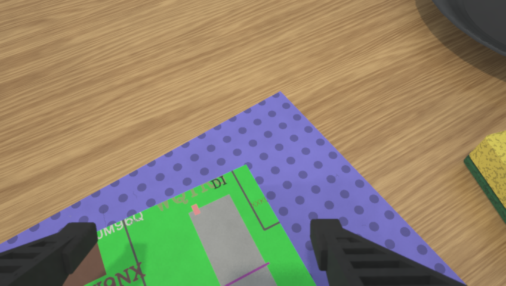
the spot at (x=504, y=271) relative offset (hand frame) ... 14.6 centimeters right, then 5.2 centimeters down, then 5.1 centimeters forward
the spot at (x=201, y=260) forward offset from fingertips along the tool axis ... 3.5 centimeters
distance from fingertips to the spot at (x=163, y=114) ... 13.5 centimeters
